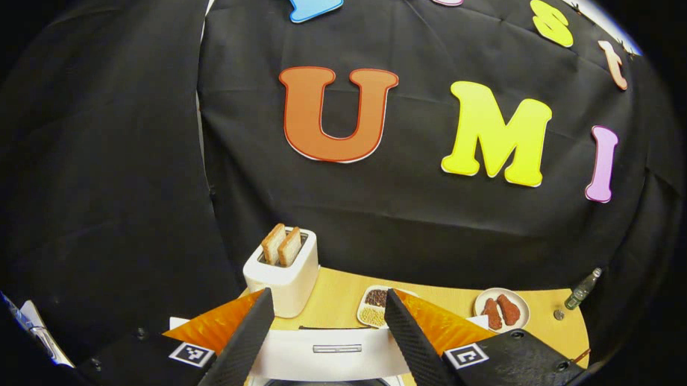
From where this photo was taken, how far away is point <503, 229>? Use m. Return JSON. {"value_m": 0.634}
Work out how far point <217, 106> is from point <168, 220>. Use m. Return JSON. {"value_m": 0.433}
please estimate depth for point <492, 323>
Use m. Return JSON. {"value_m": 0.445}
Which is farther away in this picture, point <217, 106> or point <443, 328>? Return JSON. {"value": "point <217, 106>"}
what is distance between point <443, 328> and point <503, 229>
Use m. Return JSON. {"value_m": 0.713}
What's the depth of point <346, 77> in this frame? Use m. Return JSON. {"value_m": 0.574}
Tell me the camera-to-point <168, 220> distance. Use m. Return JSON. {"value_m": 0.593}
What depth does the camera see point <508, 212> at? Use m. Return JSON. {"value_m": 0.623}
